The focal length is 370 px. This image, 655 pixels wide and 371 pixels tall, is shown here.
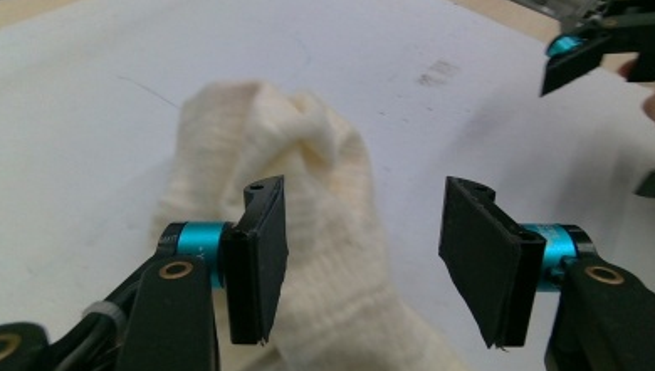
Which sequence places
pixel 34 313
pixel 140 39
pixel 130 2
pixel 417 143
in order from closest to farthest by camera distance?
pixel 34 313
pixel 417 143
pixel 140 39
pixel 130 2

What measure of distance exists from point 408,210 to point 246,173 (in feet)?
0.370

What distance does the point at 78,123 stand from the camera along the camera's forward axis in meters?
0.242

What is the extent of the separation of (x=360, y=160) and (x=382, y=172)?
3.2 cm

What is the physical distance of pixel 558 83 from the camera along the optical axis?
21.9 centimetres

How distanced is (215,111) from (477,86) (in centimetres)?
24.0

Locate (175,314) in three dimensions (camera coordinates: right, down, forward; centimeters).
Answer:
(-2.4, 2.0, 5.7)

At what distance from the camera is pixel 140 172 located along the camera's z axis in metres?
0.224

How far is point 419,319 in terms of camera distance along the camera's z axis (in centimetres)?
18.7

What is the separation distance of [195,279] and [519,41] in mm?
422

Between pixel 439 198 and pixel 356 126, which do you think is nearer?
pixel 439 198

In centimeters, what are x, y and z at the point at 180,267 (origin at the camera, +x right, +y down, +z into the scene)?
(-2.8, 1.5, 6.8)

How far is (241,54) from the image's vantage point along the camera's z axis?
307 millimetres

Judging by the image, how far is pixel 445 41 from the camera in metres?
0.360

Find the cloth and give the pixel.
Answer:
(309, 163)

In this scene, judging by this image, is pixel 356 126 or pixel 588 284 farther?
pixel 356 126

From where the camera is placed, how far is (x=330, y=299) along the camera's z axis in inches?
6.65

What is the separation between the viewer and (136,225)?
0.203 m
